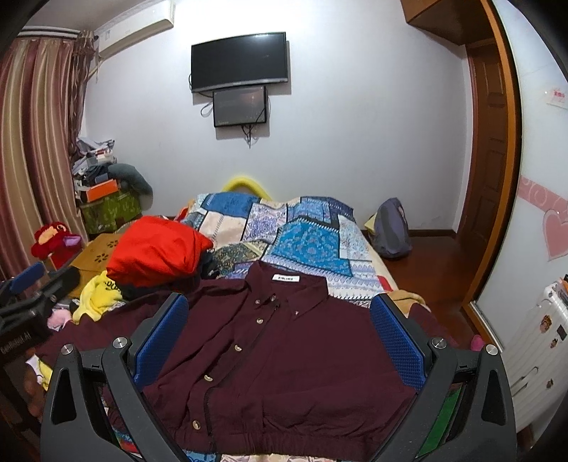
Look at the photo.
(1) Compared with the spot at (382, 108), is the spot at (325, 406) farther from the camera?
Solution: No.
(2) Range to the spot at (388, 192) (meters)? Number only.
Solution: 1.61
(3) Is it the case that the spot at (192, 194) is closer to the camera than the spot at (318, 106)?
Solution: No.
